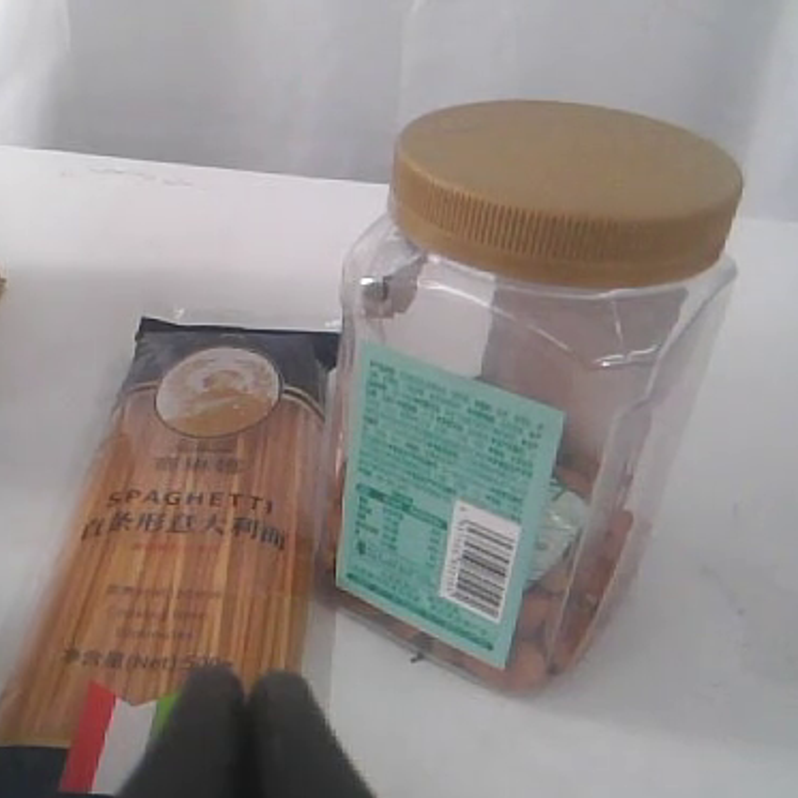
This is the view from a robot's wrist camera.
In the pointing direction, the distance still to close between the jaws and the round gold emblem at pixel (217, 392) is 31.6 centimetres.
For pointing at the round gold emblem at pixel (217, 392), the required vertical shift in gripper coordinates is down.
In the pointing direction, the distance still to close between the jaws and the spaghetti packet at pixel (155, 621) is 19.1 centimetres.
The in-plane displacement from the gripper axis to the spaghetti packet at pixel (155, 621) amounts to 2.6 centimetres to the left and 8.9 centimetres down.
